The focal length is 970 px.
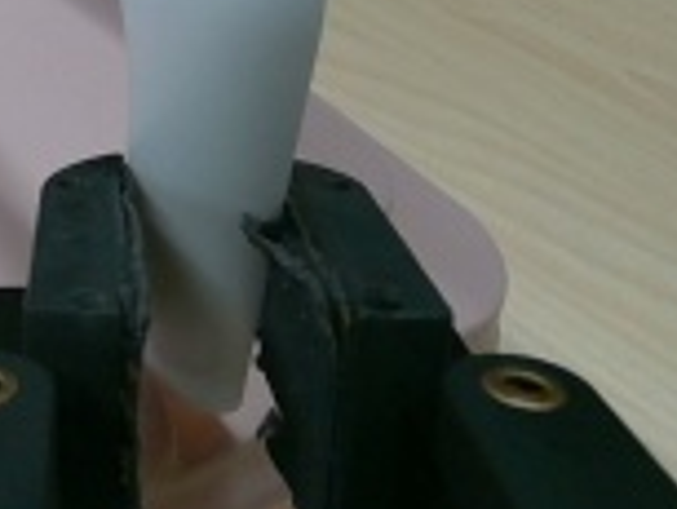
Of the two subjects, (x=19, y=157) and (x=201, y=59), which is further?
(x=19, y=157)

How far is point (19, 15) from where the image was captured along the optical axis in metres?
0.18

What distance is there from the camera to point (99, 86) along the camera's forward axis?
17.3 cm

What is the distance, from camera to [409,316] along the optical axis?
7.7 cm

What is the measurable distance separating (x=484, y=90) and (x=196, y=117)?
33.3 centimetres

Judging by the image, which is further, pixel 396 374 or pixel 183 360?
pixel 183 360

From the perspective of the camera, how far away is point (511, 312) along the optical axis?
1.134 feet

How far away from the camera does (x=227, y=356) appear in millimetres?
107

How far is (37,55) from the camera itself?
0.18m

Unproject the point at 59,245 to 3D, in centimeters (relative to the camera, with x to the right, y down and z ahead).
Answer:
(-2.4, -0.1, 8.1)

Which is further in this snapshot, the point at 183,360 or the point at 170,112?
the point at 183,360

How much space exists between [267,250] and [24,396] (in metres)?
0.03

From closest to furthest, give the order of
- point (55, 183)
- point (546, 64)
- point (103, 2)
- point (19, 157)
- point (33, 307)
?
point (33, 307) → point (55, 183) → point (19, 157) → point (103, 2) → point (546, 64)

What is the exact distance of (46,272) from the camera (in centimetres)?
7.7

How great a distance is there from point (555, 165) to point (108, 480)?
0.33 metres

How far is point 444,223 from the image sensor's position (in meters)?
0.17

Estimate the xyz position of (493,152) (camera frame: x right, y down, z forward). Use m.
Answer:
(0.056, -0.039, 0.387)

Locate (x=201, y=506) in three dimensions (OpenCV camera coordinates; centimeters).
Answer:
(-1.7, 3.1, 12.2)

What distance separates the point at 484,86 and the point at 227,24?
33.9 centimetres

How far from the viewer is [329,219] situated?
9.2 centimetres

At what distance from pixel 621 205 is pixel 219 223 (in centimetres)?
30.0

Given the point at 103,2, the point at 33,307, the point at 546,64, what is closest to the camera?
the point at 33,307
